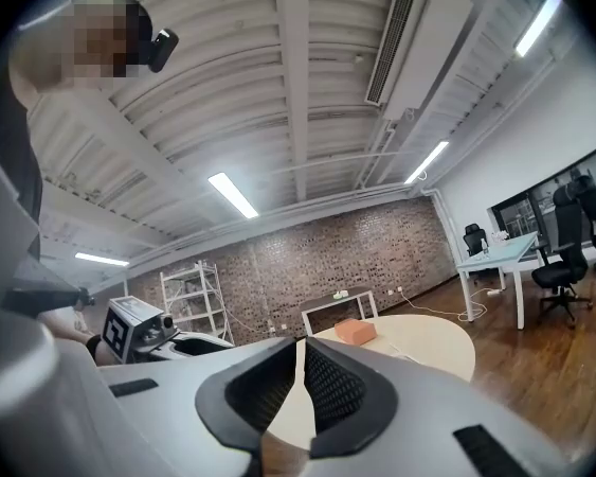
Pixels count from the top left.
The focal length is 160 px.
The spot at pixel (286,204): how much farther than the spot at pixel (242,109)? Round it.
2.0 m

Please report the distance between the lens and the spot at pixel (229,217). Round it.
3.3 m

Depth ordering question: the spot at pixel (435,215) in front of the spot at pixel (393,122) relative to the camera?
no

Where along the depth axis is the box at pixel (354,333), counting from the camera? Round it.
0.7 m

